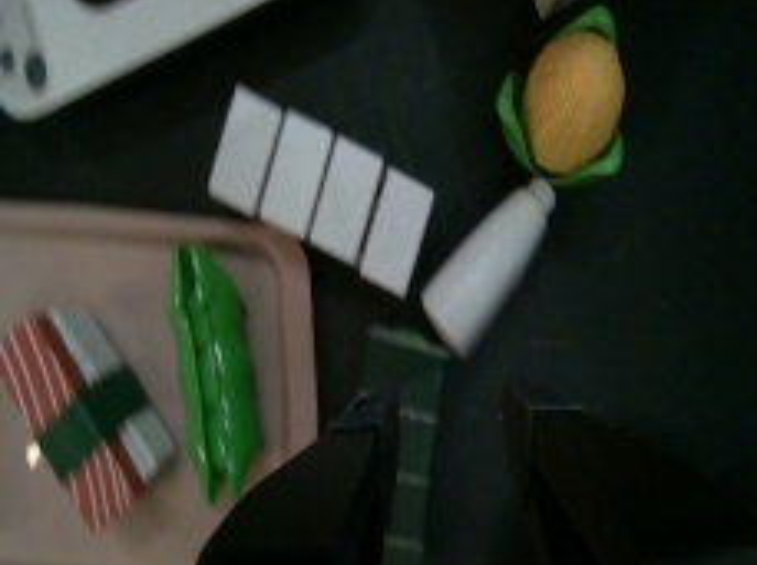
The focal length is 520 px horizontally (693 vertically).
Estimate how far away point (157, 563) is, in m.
0.271
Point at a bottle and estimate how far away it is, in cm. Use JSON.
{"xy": [477, 279], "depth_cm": 23.2}
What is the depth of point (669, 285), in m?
0.276
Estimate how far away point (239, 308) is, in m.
0.260
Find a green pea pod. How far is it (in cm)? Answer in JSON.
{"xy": [206, 308], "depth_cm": 24.6}
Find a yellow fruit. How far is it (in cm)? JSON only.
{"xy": [573, 90], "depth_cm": 21.5}
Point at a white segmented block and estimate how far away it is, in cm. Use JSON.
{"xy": [401, 219], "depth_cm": 23.3}
